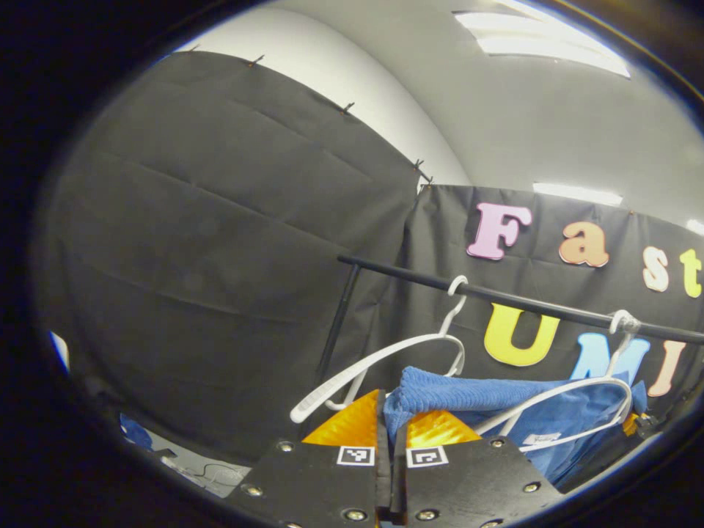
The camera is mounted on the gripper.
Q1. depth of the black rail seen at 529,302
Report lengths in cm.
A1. 22.4

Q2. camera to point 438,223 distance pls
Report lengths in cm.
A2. 114.9

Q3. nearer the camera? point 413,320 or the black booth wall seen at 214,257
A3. black booth wall seen at 214,257

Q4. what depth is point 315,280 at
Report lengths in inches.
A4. 36.7

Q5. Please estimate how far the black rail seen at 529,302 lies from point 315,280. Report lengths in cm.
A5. 79.6

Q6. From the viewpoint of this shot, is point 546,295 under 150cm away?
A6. yes

